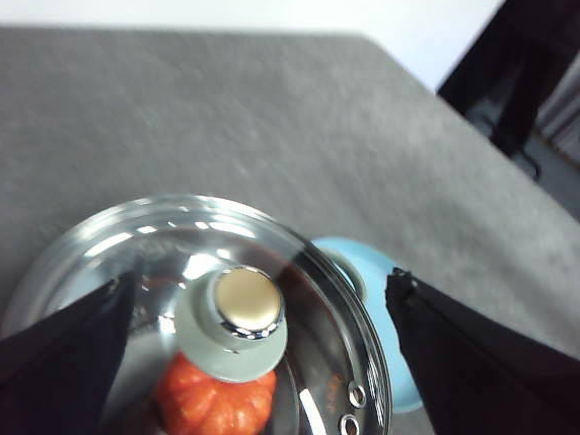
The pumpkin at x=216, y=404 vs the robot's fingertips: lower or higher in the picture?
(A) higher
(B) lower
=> (B)
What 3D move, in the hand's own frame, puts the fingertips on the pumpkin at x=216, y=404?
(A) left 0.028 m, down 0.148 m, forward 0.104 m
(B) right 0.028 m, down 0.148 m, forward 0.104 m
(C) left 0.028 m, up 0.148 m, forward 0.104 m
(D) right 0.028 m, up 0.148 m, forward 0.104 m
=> (A)
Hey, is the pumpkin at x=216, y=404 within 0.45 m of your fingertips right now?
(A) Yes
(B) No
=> (A)
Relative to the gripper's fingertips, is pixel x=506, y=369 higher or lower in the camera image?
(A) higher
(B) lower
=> (B)
